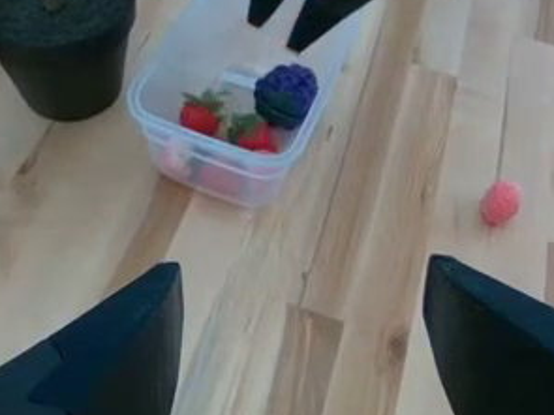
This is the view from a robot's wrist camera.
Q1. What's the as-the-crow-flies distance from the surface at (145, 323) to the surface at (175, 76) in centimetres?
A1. 40.8

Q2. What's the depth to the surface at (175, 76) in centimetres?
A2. 46.6

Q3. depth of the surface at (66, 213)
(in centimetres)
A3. 43.6

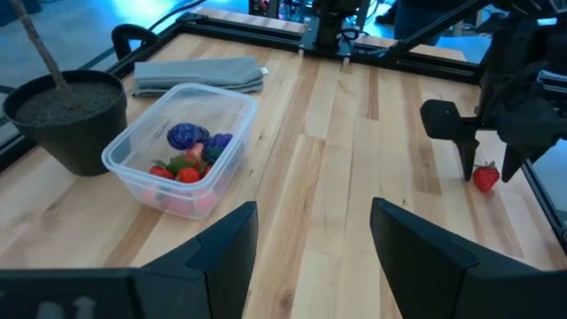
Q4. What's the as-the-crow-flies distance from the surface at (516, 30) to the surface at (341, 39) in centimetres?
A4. 40.3

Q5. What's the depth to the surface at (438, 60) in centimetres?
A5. 68.8

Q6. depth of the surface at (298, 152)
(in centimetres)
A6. 44.6

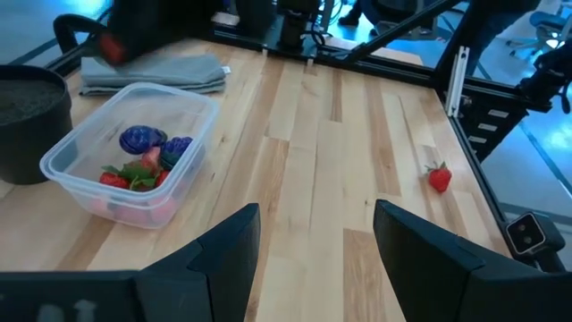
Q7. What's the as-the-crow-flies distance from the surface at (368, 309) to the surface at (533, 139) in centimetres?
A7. 290.6

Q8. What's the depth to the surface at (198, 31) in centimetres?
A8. 22.5

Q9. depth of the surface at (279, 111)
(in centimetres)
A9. 52.8

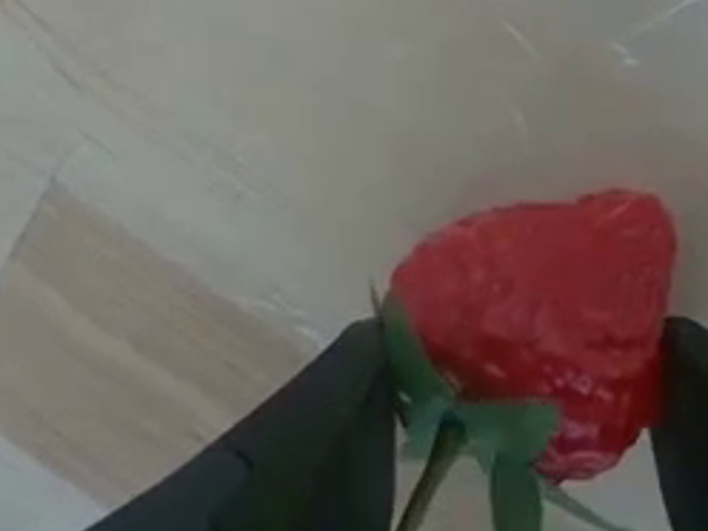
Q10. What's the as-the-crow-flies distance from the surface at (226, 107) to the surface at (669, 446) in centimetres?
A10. 6.8

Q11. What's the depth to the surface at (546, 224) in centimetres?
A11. 10.4

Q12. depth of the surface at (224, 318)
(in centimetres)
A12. 12.8

